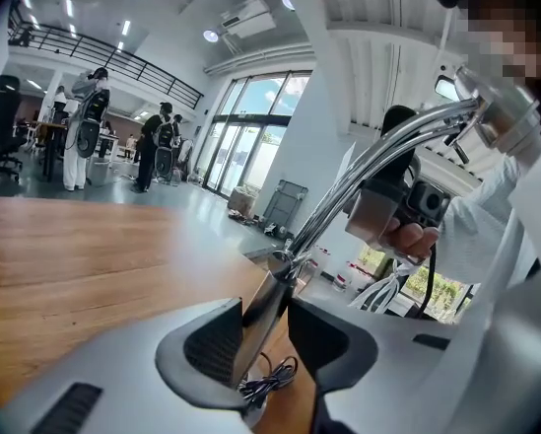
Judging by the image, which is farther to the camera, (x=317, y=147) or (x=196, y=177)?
(x=196, y=177)

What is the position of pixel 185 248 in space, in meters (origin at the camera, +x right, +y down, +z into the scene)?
(-0.308, 0.111, 0.485)

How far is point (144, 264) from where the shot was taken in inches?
12.34

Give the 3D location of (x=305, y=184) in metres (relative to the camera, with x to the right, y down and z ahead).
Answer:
(0.727, -0.661, 2.994)

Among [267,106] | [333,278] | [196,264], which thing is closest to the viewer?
[196,264]

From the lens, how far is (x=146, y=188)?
2.130 metres

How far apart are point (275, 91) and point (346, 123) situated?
2.865 m

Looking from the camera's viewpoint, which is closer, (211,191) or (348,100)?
(348,100)

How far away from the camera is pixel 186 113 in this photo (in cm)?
479.6

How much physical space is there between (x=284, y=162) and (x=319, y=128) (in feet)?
3.510

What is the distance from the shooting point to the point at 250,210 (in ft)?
11.803

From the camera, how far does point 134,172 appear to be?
3.119m

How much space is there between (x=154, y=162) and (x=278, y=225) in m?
2.581

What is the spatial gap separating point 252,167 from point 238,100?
9.241 ft

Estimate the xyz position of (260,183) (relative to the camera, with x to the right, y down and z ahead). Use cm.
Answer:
(-26.2, -89.3, 395.3)

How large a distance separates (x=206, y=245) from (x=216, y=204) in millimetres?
3224

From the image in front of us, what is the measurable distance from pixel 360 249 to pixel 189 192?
13.221ft

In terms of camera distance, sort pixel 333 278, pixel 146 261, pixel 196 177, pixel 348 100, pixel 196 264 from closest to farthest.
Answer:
1. pixel 146 261
2. pixel 196 264
3. pixel 348 100
4. pixel 333 278
5. pixel 196 177

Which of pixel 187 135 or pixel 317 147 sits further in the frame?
pixel 187 135

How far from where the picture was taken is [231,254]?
0.596 meters

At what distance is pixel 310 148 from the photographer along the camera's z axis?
2988 millimetres

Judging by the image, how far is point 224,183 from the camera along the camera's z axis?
4588mm

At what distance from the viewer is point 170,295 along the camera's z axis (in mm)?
280
